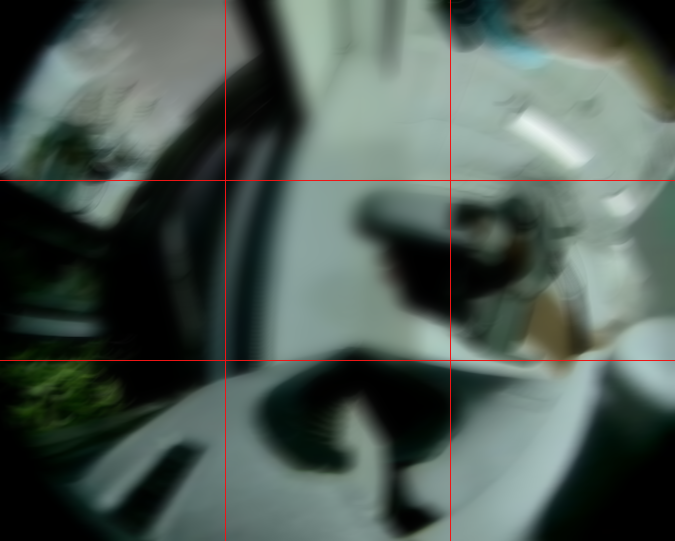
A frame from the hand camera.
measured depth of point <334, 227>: 0.261 metres.
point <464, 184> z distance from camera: 1.309 metres.
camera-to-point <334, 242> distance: 0.256 metres.
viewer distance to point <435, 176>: 1.374 metres.
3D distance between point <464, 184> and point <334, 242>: 1.889 metres.
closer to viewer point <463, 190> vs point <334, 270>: Point <334, 270>.
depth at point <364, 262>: 0.244 metres.
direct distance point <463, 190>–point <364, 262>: 1.973 metres.
